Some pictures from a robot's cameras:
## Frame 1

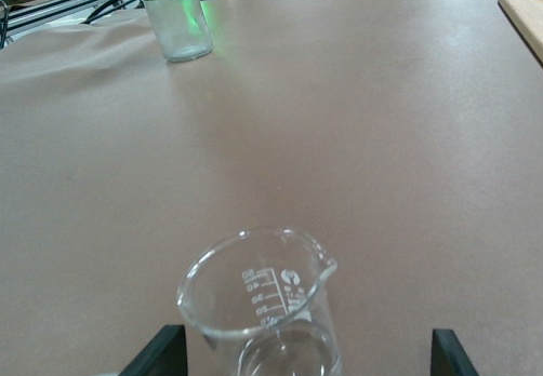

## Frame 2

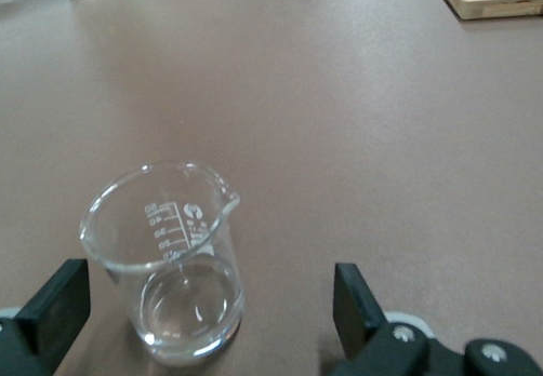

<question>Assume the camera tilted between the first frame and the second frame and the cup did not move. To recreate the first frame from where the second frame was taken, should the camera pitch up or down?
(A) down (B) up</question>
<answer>(B) up</answer>
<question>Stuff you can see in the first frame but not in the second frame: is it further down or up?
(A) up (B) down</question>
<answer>(A) up</answer>
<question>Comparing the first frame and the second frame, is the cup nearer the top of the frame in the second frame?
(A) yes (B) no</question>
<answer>(A) yes</answer>
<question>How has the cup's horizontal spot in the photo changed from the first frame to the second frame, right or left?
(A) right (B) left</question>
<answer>(B) left</answer>
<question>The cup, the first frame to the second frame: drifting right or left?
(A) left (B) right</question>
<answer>(A) left</answer>
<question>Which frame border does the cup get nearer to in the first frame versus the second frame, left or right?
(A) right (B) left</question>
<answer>(A) right</answer>
